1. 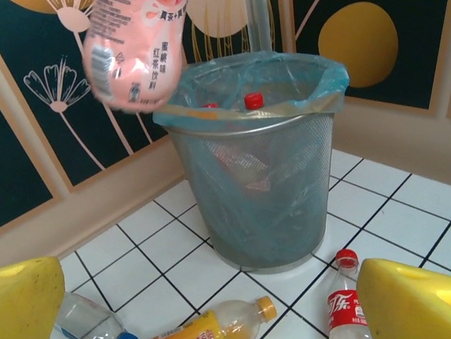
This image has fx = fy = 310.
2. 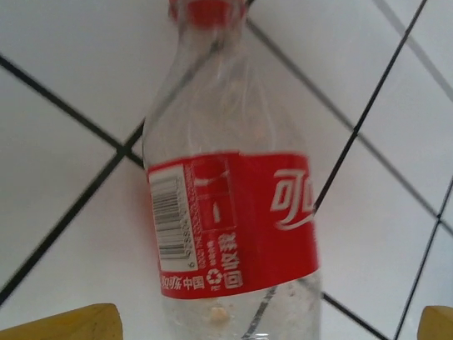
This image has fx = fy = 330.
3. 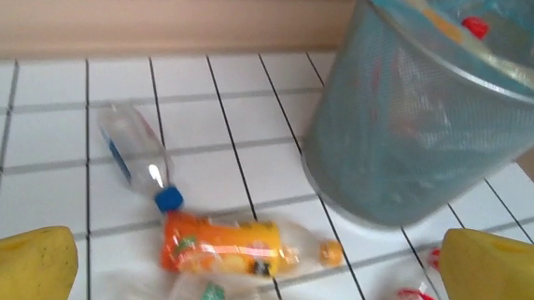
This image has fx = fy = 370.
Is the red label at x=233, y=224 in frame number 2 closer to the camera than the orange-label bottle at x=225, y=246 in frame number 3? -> yes
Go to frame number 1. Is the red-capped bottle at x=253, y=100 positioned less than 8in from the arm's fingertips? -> no
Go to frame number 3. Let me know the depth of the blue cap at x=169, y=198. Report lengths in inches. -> 16.9in
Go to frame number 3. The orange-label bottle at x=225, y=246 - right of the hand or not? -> no
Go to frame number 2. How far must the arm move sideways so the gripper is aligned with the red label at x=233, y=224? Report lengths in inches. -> left by 0.5in
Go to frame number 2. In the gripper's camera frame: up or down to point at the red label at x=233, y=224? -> up
